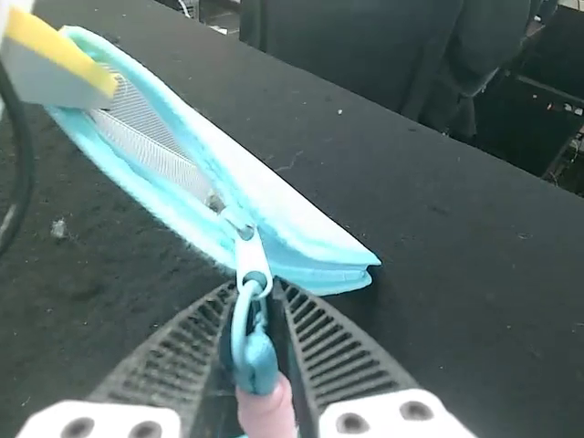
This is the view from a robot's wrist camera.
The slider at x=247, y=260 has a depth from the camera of 132 millimeters.
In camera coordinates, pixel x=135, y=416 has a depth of 74 millimeters.
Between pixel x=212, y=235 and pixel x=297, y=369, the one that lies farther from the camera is pixel x=212, y=235.
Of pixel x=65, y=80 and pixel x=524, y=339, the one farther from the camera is pixel x=524, y=339.
